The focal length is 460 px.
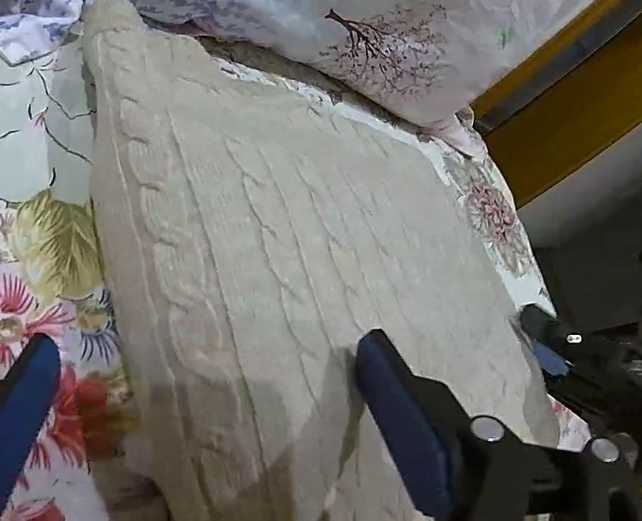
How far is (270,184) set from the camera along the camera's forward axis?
15.4 centimetres

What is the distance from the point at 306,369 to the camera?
0.122 m

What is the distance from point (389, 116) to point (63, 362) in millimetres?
349

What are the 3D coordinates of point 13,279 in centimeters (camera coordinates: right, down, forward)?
(-9.1, 0.8, 11.4)

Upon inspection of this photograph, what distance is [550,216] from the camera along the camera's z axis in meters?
1.903

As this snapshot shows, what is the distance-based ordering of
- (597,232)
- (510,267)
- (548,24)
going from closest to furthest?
(548,24) < (510,267) < (597,232)

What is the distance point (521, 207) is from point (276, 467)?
1.686 meters

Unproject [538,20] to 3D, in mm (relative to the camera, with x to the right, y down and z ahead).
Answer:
(212, -205, 339)

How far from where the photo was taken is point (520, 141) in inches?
61.11

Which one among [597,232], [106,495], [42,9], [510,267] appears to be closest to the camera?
[106,495]

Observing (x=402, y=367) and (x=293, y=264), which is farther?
(x=293, y=264)

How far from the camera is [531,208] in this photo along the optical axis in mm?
1642

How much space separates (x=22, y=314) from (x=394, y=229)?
151mm

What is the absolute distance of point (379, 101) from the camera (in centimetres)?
36.1

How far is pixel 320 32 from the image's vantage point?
0.267 meters

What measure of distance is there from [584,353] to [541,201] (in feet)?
5.136

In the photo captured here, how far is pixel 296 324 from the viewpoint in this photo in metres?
0.128

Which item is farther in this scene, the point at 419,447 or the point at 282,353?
the point at 282,353

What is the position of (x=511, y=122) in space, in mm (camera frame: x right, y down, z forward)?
(745, -490, 1567)

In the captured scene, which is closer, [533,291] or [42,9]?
[42,9]

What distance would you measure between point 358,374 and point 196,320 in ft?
0.164

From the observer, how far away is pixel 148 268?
110 mm

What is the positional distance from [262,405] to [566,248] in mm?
3263
